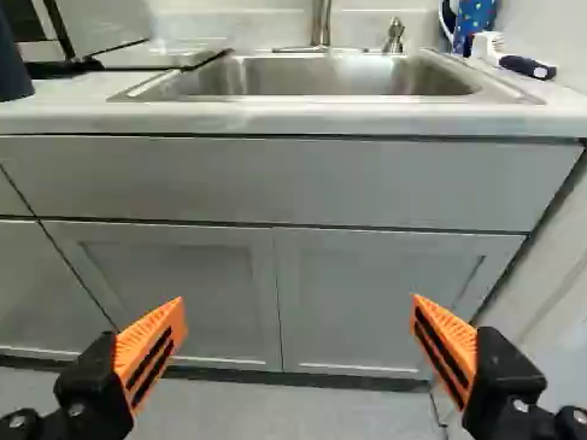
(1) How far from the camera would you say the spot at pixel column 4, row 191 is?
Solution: 48.7cm
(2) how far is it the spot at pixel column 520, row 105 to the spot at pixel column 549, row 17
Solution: 28.9cm
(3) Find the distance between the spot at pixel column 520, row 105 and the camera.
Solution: 37.7cm
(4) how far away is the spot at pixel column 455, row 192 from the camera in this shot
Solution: 42.8cm
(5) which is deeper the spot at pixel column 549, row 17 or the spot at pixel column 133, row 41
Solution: the spot at pixel column 133, row 41
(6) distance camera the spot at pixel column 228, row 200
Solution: 45.6cm
